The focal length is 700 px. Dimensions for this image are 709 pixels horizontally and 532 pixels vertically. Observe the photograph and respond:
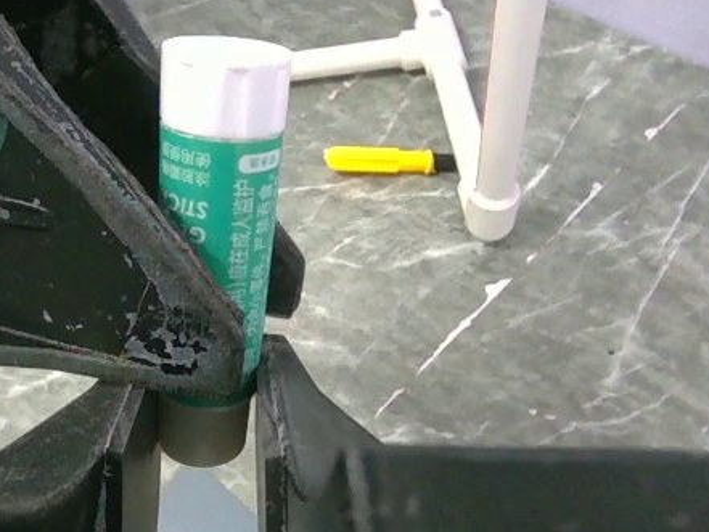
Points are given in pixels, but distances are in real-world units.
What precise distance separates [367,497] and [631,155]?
1.920 feet

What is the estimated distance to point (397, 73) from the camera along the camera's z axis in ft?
2.09

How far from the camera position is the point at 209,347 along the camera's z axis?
10.7 centimetres

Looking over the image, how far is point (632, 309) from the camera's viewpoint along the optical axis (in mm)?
503

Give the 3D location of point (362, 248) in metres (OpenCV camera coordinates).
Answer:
(0.004, -0.013, 0.535)

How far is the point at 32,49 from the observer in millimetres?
121

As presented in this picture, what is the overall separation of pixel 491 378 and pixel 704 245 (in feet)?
0.61

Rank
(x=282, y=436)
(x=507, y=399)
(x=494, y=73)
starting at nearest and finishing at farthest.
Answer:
1. (x=282, y=436)
2. (x=494, y=73)
3. (x=507, y=399)

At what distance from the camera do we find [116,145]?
0.12 m

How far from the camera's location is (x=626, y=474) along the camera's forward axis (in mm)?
36

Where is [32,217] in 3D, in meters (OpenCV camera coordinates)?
(-0.048, -0.007, 0.097)

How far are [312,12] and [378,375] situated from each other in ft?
1.29

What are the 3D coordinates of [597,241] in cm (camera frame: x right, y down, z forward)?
(17.1, -1.7, 53.4)

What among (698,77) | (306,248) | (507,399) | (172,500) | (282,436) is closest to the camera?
(282,436)

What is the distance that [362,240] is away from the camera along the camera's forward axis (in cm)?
53.9

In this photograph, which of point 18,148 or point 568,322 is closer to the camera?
point 18,148

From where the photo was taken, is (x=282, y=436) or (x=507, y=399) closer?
(x=282, y=436)

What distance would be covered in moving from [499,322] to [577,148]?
17.3 cm

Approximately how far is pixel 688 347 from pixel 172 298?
456 mm

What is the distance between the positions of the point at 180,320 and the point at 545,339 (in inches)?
16.45

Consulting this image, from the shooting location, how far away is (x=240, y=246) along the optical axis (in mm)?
108

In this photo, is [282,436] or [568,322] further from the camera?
[568,322]

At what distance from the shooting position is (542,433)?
45.6 centimetres
